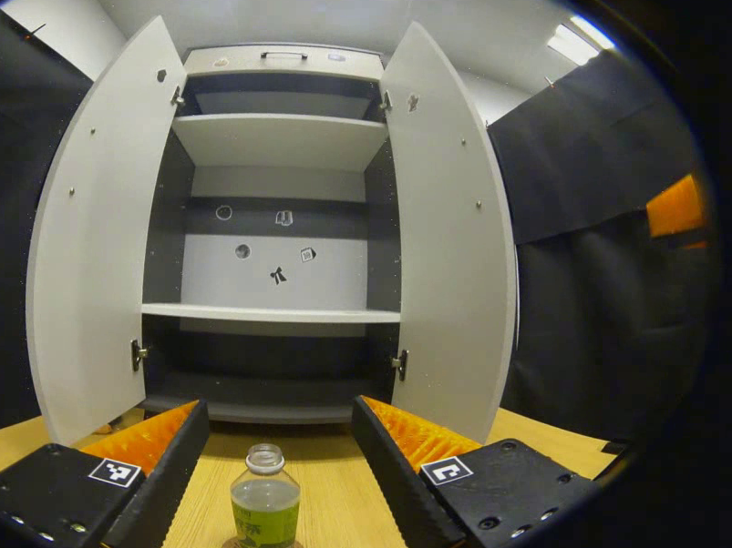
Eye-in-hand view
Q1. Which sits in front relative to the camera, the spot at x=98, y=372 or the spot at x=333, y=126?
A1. the spot at x=98, y=372

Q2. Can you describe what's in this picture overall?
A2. A pale cabinet with both doors swung wide open stands on a light wooden surface, its shelves bare apart from a few stickers on the back panel. In front of it, a clear bottle with a green label sits between two black and orange gripper fingers. Dark curtains or panels hang on both sides, and a ceiling light glows at the upper right.

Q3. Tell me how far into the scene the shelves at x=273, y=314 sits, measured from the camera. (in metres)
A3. 0.423 m

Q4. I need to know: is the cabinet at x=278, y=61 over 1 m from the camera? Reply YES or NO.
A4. NO

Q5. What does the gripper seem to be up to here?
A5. Probably picking up the bottle, perhaps to put it in the cabinet.

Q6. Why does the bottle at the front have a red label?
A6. It doesn't; the label is green.

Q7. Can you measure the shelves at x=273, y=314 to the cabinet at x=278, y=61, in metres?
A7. 0.638 m

